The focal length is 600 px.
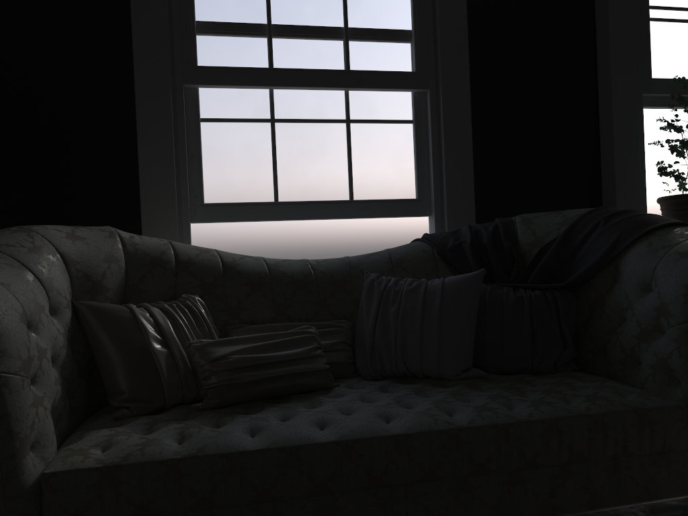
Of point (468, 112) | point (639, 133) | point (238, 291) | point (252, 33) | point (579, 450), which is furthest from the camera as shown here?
point (639, 133)

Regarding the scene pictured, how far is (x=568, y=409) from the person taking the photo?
75.7 inches

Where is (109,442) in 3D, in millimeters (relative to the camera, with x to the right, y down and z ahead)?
(-687, 504, 1742)

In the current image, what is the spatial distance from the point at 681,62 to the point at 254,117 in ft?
9.00

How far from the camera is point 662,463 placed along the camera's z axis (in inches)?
76.9

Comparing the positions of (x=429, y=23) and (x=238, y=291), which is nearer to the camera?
(x=238, y=291)

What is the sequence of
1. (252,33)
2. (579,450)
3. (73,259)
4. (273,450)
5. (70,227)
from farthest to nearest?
(252,33)
(70,227)
(73,259)
(579,450)
(273,450)

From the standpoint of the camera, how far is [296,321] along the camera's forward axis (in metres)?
2.63

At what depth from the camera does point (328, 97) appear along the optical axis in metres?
3.36

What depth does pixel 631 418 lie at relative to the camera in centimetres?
192

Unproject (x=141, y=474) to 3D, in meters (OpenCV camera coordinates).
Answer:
(-0.55, 0.55, 1.62)

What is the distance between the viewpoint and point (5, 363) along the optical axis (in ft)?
5.12

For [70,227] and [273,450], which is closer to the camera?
[273,450]

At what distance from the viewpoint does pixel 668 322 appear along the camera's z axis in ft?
6.84

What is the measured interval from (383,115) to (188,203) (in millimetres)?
1220

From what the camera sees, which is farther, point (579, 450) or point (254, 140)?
point (254, 140)

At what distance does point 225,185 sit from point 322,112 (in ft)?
2.26

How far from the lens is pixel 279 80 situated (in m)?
3.22

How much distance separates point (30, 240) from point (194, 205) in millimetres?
1161

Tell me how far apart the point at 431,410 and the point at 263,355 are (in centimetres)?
63

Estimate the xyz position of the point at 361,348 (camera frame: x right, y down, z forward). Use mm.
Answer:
(76, 336, 2549)

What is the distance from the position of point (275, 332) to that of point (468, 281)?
0.83 metres

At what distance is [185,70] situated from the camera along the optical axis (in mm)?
3115
